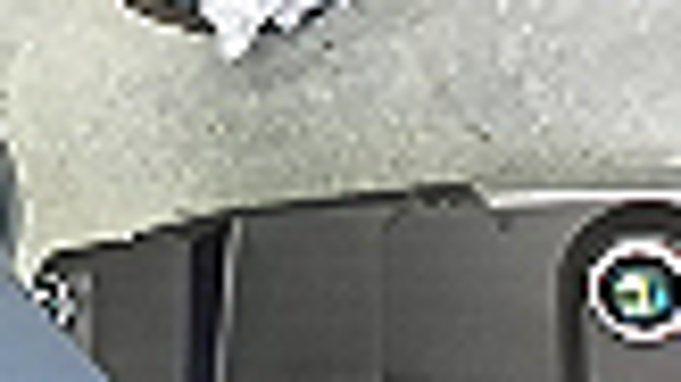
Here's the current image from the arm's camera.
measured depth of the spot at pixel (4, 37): 1.210 m.
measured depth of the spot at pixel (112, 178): 1.069 m.
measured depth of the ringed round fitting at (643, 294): 0.388 m.
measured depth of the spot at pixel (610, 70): 0.683 m.
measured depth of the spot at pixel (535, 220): 0.441 m.
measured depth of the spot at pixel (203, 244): 0.637 m.
